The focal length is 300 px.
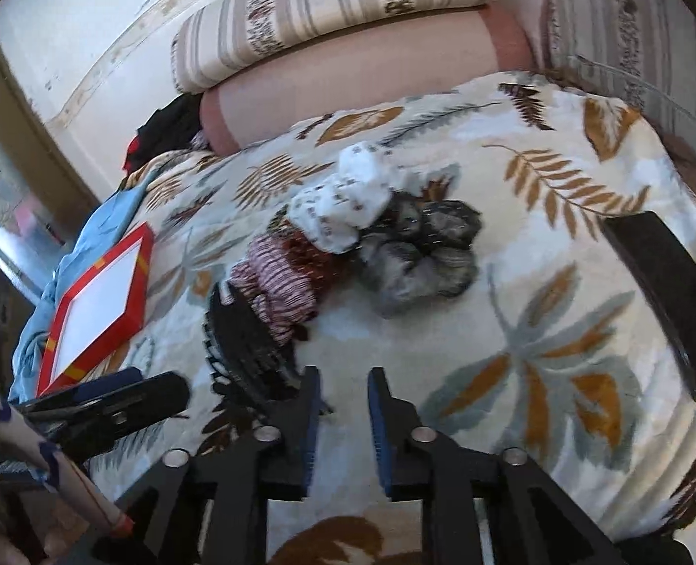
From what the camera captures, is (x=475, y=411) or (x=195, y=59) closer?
(x=475, y=411)

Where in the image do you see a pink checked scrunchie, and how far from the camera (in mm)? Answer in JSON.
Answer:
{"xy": [281, 288], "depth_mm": 192}

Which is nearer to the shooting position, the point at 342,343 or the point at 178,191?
the point at 342,343

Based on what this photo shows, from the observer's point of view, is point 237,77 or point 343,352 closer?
point 343,352

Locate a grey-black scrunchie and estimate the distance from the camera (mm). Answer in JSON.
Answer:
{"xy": [425, 254], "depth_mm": 177}

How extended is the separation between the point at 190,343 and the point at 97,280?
0.38m

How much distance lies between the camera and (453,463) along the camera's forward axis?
2.48 inches

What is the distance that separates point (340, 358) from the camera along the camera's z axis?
0.19 meters

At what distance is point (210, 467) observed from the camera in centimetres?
6.1

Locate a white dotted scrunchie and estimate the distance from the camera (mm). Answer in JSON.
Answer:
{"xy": [342, 210], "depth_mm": 172}

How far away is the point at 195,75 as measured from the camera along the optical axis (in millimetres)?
499

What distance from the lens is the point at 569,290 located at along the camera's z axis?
157 millimetres

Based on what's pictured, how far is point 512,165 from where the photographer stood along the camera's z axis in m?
0.25

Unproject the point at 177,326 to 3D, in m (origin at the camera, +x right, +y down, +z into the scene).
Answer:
(-0.173, 0.043, 0.269)

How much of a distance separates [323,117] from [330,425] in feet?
1.95

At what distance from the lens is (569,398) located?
4.69 inches

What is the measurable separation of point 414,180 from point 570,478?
0.29m

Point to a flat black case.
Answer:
(676, 293)

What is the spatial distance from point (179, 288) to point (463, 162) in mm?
346

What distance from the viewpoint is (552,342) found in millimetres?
142

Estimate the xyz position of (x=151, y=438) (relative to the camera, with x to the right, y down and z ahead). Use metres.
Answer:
(-0.164, 0.128, 0.187)
